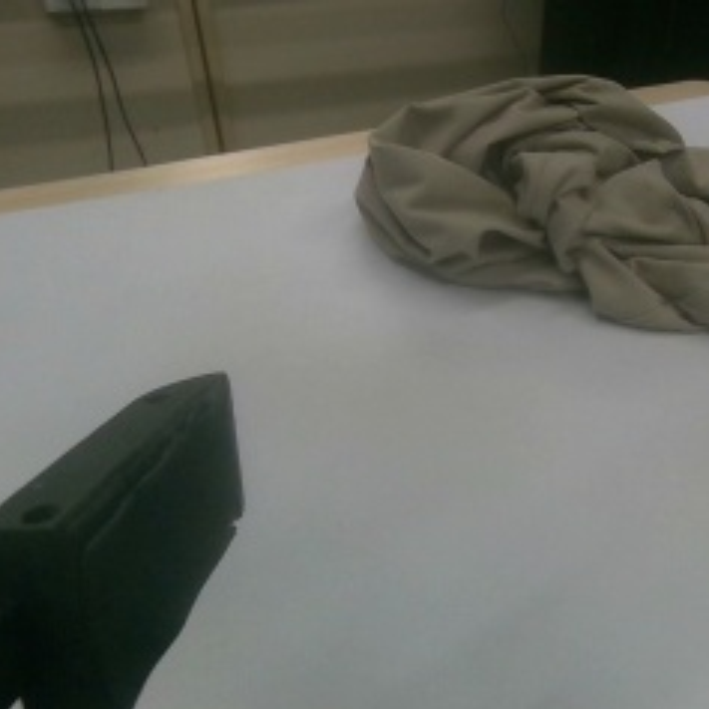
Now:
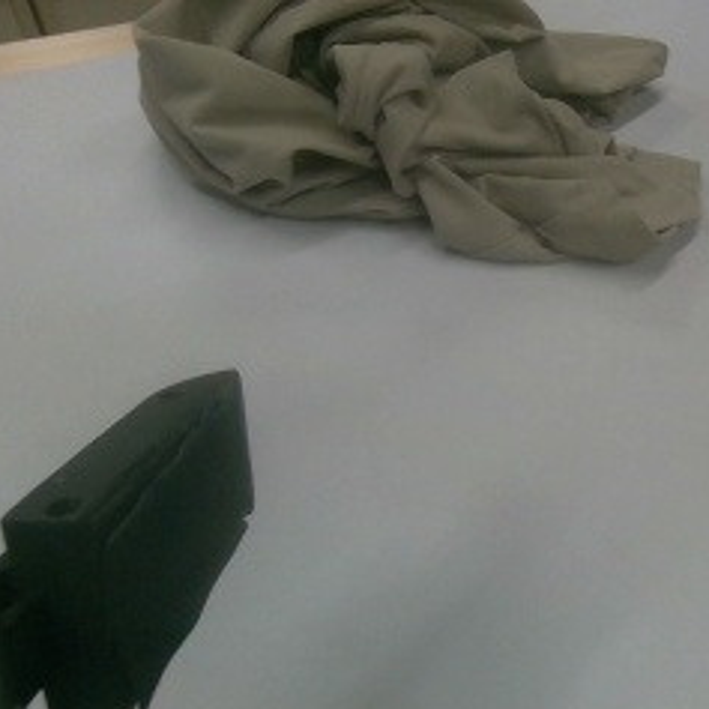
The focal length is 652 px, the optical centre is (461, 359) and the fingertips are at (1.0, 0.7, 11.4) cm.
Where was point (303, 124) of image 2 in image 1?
[490, 211]
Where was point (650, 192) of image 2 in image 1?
out of view
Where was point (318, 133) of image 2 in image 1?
[501, 218]
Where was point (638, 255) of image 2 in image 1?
out of view
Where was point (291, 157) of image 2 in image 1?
[480, 236]
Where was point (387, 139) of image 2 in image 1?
[557, 225]
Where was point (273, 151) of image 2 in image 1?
[466, 231]
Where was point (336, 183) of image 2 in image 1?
[511, 260]
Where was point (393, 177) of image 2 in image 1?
[559, 256]
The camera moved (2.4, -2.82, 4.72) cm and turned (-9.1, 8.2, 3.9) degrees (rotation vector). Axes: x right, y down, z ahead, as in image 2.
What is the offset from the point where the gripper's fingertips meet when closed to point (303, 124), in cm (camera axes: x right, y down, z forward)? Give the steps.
Match in image 1: (490, 211)
Lens distortion: small
With the camera's turn undone = (490, 211) rotated by (9.1, -8.2, -3.9) degrees = (381, 97)
Disparity in x = 381 - 303 = 78 px
Pixels from centre = 381 - 461 = -80 px
Depth = (focal length · move right - pixels from centre · move ahead) / disparity = (652 · 2.4 - (-80) · 4.72) / 78 = (1564.8 - (-377.6)) / 78 = 1942.4 / 78 = 24.9 cm
Right of the camera = (x - centre x) · depth / focal length = (303 - 461) · 24.9 / 652 = -6.0 cm
Down from the camera = (y - centre y) · depth / focal length = (124 - 359) · 24.9 / 652 = -9.0 cm
Offset = (right, down, depth) - fingertips = (-6.0, -9.0, 24.9) - (1.0, 0.7, 11.4) = (-7.0, -9.7, 13.5) cm
If I closed now, would that point be between the fingertips? no
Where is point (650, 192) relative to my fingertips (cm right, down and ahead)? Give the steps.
Match in image 1: out of view, so can't triangulate
Depth by eye ≈ 28.7 cm
Right of the camera = (x - centre x) · depth / focal length = (650 - 461) · 28.7 / 652 = 8.3 cm
Down from the camera = (y - centre y) · depth / focal length = (192 - 359) · 28.7 / 652 = -7.4 cm
Offset = (right, down, depth) - fingertips = (8.3, -7.4, 28.7) - (1.0, 0.7, 11.4) = (7.3, -8.1, 17.3) cm
If I closed now, would that point be between the fingertips? no
